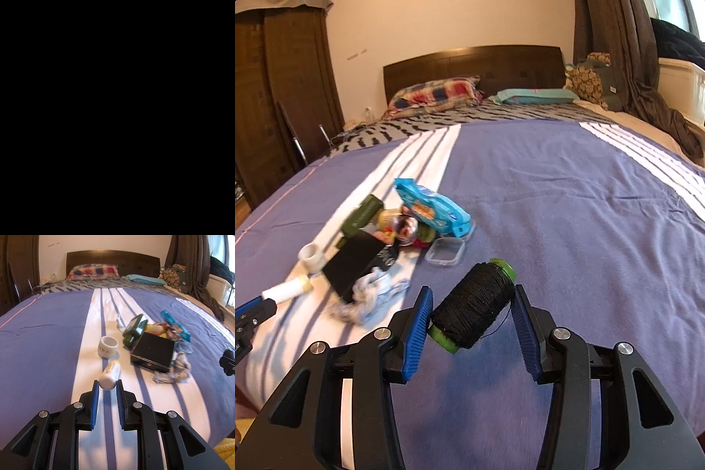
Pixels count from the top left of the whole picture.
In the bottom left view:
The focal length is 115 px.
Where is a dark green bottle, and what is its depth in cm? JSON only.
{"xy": [136, 328], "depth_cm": 21.7}
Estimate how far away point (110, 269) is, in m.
1.12
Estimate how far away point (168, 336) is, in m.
0.22
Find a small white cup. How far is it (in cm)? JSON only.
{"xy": [108, 347], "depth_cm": 18.0}
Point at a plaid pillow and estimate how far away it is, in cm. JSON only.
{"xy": [93, 272], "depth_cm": 113.2}
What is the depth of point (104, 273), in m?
1.14
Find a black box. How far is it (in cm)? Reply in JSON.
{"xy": [153, 352], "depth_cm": 18.1}
